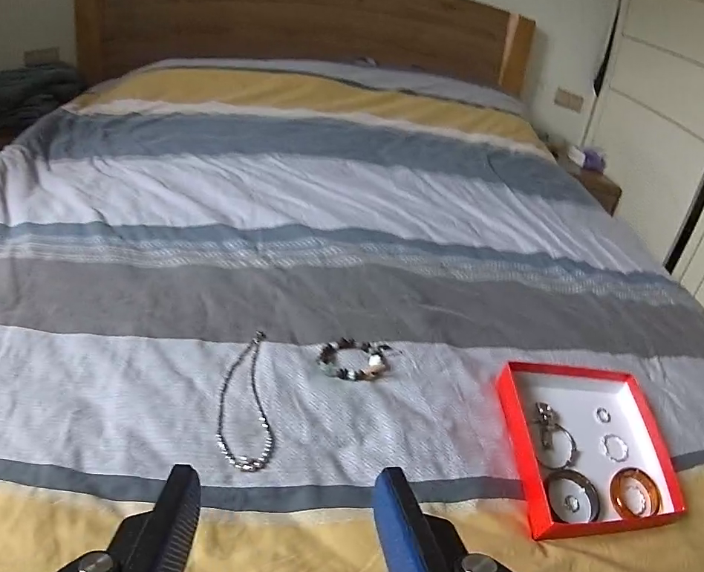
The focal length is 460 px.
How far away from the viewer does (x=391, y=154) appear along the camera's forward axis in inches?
43.59

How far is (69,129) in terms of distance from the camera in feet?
3.41

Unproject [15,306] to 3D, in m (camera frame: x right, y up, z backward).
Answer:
(-0.422, -0.010, -0.469)

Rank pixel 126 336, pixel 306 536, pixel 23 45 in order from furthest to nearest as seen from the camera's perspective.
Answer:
pixel 23 45 > pixel 126 336 > pixel 306 536

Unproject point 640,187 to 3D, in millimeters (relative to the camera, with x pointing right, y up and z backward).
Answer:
(1305, 489, -1742)

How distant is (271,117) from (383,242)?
2.283ft

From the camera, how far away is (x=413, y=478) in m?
0.39

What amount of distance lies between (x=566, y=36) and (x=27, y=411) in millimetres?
2371

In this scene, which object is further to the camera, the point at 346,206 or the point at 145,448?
the point at 346,206

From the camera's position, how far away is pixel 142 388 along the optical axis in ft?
1.37

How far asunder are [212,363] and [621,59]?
7.602ft

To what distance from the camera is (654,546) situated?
0.36 metres

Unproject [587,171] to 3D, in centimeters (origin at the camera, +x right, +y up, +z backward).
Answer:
(109.5, 55.8, -189.0)

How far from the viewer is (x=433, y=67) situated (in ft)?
5.81

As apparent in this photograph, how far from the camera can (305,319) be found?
0.55m

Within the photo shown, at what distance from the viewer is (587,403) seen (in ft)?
1.71

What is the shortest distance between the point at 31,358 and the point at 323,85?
4.173 ft

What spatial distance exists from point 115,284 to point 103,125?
794mm

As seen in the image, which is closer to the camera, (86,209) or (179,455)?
(179,455)

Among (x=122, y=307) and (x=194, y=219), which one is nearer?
(x=122, y=307)

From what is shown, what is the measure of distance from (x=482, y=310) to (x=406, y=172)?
49.0 centimetres

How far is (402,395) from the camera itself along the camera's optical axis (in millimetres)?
477

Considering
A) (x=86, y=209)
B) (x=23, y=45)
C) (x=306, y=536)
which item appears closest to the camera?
(x=306, y=536)
